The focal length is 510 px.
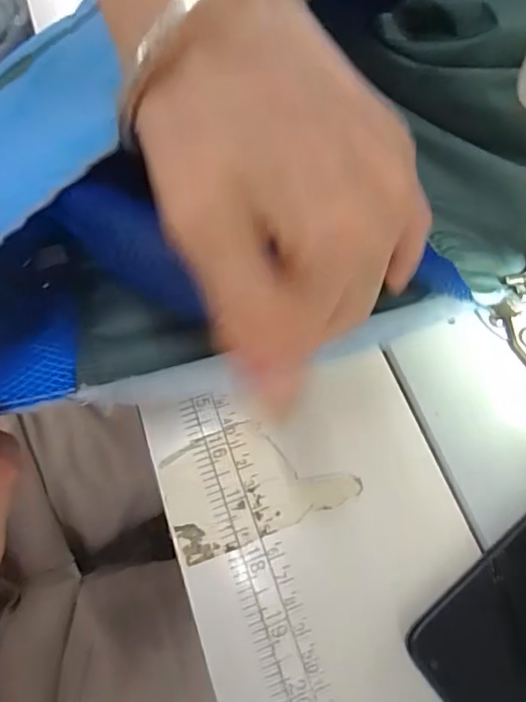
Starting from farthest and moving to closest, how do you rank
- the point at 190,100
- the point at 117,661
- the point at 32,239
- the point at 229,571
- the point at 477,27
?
the point at 117,661
the point at 32,239
the point at 477,27
the point at 229,571
the point at 190,100

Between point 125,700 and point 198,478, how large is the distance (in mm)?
209

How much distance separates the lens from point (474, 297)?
0.807 feet

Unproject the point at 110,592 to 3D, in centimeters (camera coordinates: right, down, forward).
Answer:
(-11.1, 18.1, 40.3)

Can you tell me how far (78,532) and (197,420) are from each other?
254 millimetres

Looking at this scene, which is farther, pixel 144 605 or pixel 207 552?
pixel 144 605

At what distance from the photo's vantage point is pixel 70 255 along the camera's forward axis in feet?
0.938

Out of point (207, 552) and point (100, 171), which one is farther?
point (207, 552)

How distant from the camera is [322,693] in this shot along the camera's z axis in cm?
19.9

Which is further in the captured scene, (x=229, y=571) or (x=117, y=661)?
(x=117, y=661)

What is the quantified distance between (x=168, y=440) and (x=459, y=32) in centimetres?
25.5

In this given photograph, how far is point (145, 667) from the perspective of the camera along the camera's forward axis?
357 mm

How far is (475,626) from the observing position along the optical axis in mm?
195

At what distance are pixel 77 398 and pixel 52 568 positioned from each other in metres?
0.265

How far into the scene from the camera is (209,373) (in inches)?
8.90

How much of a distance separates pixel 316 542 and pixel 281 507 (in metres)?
0.021

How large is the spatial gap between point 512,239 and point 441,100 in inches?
3.31

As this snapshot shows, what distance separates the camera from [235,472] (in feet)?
0.776

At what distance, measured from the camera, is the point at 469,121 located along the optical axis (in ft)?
0.876

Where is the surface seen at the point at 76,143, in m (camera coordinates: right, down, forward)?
(-0.070, -0.080, 0.208)

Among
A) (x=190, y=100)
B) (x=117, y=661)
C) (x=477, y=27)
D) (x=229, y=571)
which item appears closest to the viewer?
(x=190, y=100)

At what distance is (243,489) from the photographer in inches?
9.19

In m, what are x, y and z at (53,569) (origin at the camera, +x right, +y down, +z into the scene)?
(-0.158, 0.169, 0.421)
